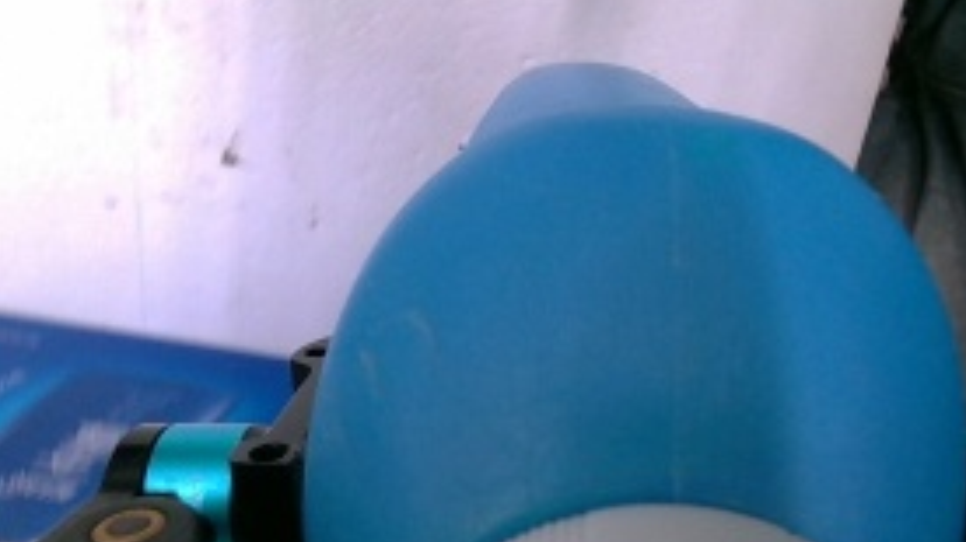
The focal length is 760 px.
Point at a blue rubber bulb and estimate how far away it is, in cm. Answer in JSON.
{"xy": [642, 326], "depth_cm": 7.5}
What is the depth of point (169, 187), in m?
0.319
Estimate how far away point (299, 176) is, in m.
0.316
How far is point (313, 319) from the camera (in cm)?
33.9
